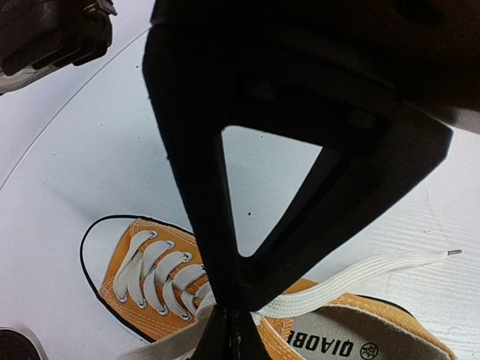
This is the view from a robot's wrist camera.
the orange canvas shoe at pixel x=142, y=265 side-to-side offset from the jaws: Left: 6 centimeters
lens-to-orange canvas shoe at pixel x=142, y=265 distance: 14 centimeters
